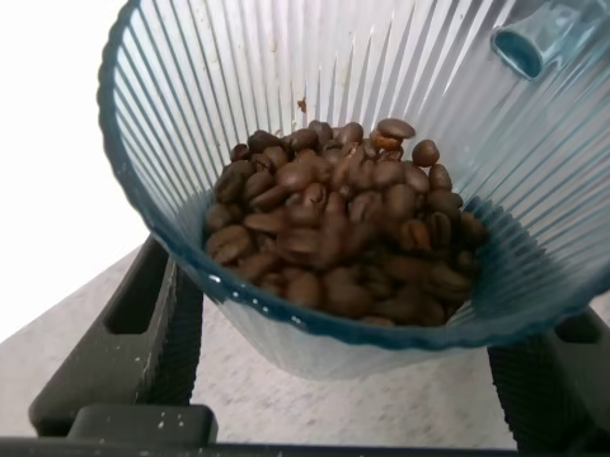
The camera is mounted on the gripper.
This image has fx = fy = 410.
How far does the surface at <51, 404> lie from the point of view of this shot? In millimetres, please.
65 millimetres
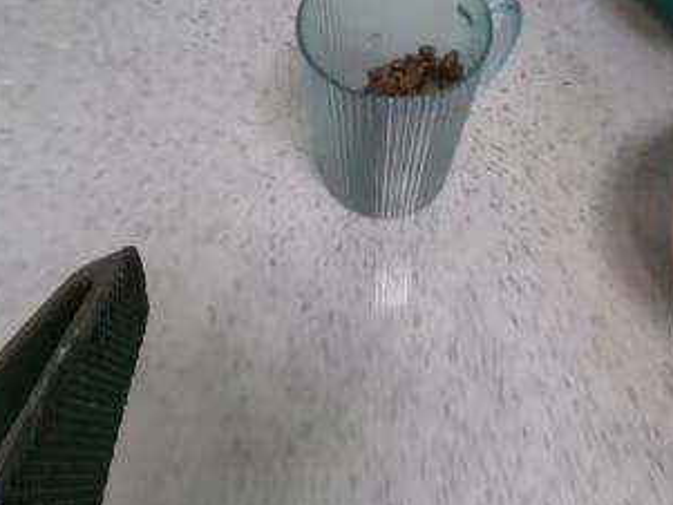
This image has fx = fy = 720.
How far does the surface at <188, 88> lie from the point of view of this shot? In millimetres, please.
438 millimetres
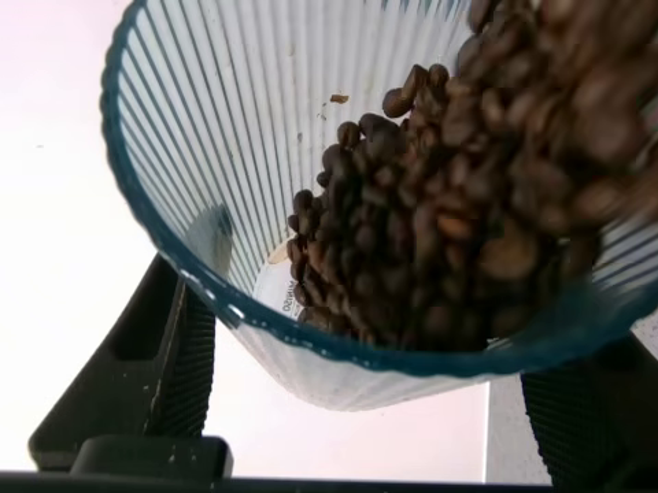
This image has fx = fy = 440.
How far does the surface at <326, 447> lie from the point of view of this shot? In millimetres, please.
554 millimetres
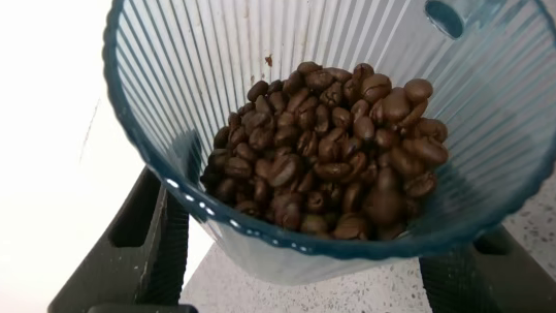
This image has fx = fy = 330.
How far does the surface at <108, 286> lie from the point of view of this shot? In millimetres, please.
67 millimetres
